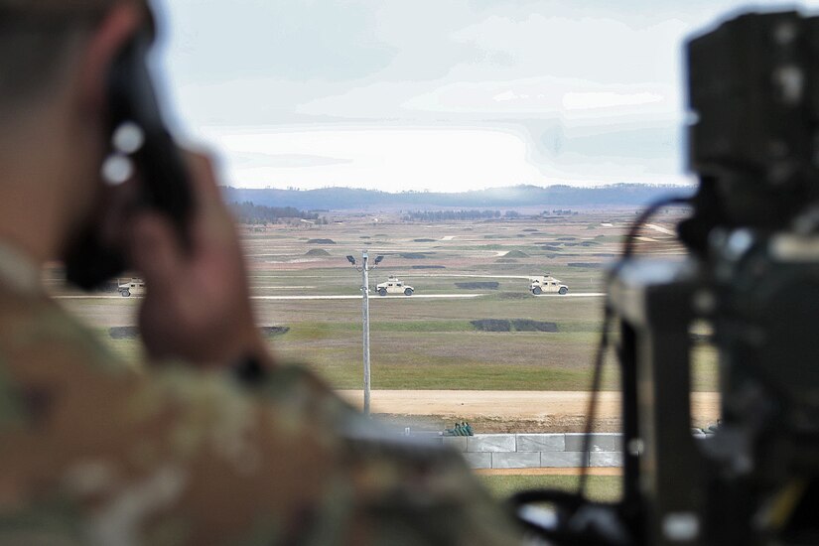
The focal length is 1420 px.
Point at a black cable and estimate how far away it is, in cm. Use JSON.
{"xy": [607, 325], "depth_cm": 136.6}
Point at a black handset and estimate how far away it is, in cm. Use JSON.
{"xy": [139, 157], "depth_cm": 123.7}
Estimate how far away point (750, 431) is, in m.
1.29
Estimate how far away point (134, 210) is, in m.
1.24
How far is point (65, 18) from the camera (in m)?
1.21
